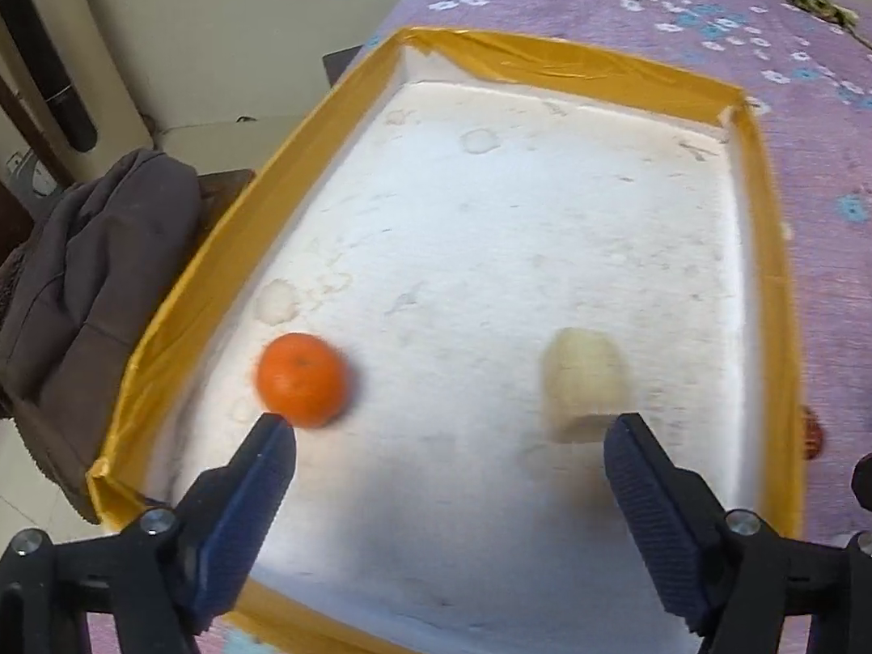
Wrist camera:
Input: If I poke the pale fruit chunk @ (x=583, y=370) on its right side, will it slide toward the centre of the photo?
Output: yes
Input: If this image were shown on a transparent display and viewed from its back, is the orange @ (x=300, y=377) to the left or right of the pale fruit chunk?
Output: right
